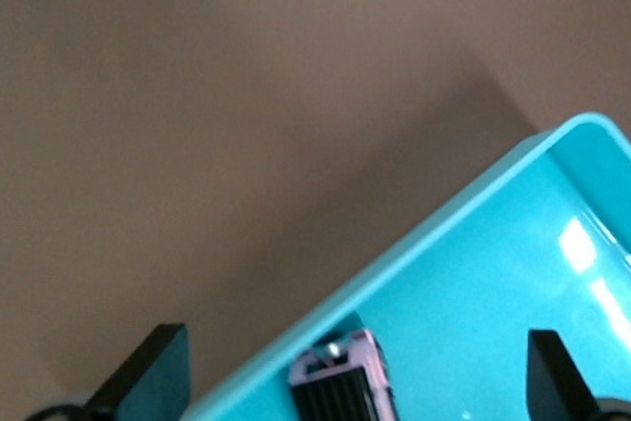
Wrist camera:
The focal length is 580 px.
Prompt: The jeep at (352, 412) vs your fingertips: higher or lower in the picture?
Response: lower

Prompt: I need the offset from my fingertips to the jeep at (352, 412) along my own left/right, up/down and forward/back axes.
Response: left: 0.5 inches, then down: 4.3 inches, then forward: 5.4 inches

